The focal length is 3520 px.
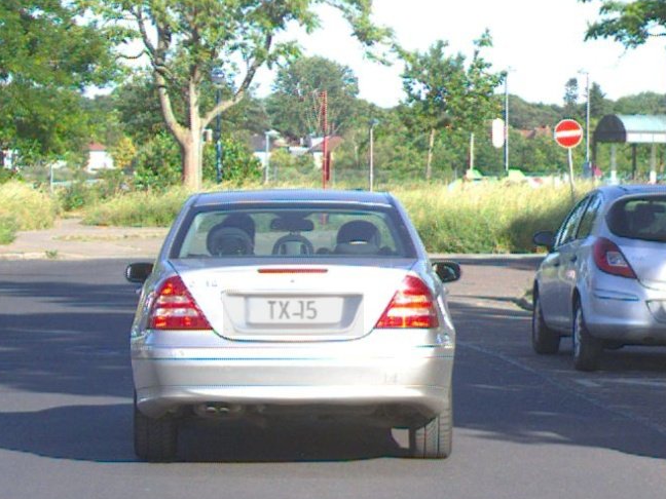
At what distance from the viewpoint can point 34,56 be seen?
7008 cm

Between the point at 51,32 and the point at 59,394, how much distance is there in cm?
4564

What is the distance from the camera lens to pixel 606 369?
28.2 m

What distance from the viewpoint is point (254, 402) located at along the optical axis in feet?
56.9

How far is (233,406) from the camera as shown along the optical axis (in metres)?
17.4

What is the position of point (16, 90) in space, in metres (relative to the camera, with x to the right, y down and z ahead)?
(-6.37, -3.18, 70.99)

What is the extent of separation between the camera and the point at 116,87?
7244cm

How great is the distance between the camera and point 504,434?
20.8m

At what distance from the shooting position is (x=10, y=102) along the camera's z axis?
69.3 m

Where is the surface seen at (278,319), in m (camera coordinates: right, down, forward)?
(-0.27, 0.35, 17.42)

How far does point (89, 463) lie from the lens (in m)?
19.1

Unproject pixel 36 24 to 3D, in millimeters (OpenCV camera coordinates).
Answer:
(-5934, -4483, 70547)

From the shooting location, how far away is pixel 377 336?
1726 cm
